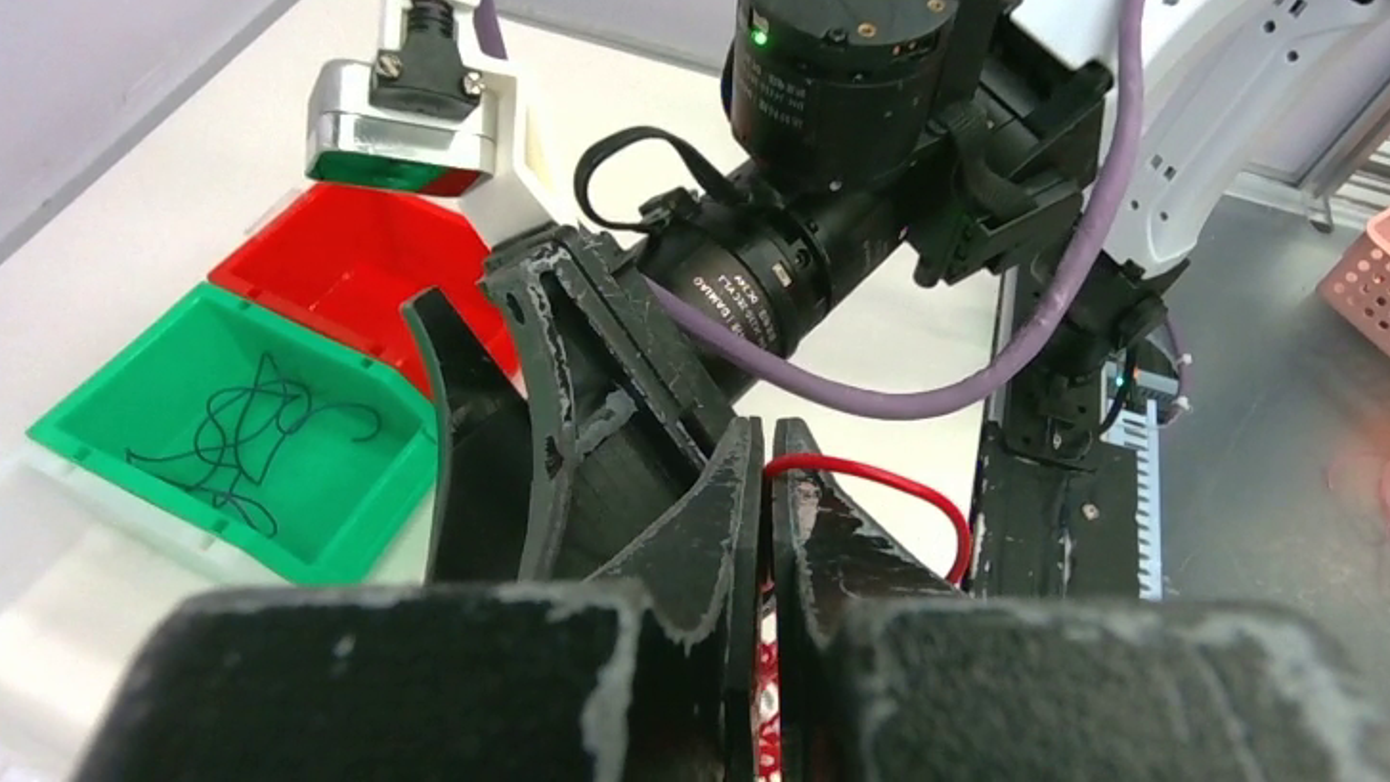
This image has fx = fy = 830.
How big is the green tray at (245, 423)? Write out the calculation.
Physical size ≈ 18.3 cm
Edge pixels: (118, 354), (409, 511)
Apparent size = √((409 - 118)² + (511 - 354)²) = 331 px
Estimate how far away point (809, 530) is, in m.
0.09
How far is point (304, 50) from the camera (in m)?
0.74
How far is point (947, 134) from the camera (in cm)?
25.4
